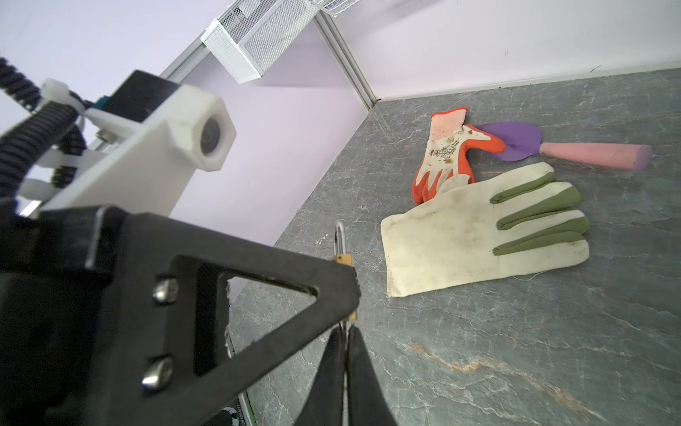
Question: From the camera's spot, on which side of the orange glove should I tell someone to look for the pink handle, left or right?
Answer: Right

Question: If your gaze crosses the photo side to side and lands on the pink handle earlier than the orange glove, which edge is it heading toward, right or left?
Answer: Left

